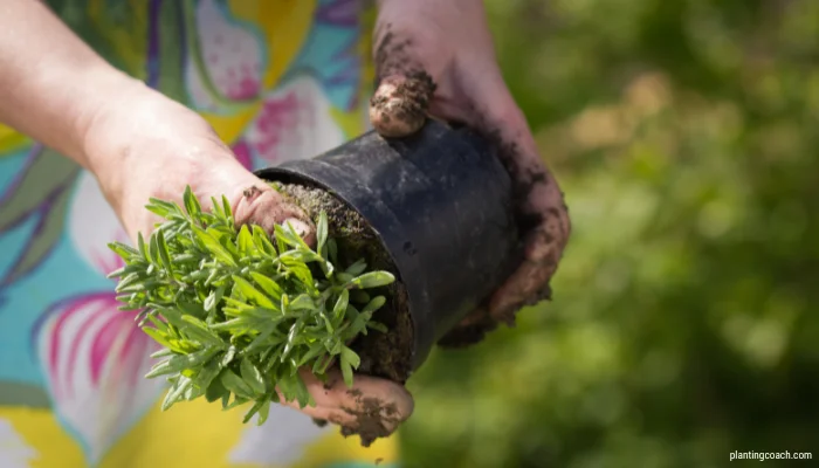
The straight-line distance between the black plastic pot at (425, 217) and the green plant at (242, 304) is 9.6cm.
The black plastic pot at (425, 217) has a depth from the camera of 57.6cm.
The z-distance from the camera to the green plant at (242, 304) is 51.9cm.
